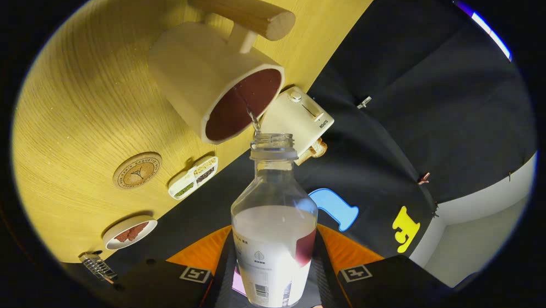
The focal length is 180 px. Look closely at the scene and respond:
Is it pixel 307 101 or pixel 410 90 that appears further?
pixel 410 90

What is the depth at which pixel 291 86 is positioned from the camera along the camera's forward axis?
0.492 m

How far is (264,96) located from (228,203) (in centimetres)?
63.6

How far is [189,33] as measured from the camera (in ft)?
0.284

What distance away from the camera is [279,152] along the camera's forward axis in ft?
0.345

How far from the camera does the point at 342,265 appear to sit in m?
0.075

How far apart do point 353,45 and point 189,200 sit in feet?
4.179

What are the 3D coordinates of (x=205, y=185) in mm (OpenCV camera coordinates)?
(-272, 145, 688)

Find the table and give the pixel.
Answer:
[85, 110]

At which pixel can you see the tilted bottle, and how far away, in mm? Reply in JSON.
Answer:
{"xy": [274, 232], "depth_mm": 95}

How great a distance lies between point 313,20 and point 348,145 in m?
0.833

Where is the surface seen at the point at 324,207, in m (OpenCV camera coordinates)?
(0.240, 0.286, 0.787)

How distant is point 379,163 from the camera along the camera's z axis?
0.990 meters

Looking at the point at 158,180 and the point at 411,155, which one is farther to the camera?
the point at 411,155

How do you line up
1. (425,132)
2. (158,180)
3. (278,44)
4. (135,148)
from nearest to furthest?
(135,148), (278,44), (158,180), (425,132)

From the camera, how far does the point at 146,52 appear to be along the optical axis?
100mm

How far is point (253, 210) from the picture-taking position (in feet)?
0.336

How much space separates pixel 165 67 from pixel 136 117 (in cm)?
10.4

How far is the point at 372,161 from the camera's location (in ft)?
3.208
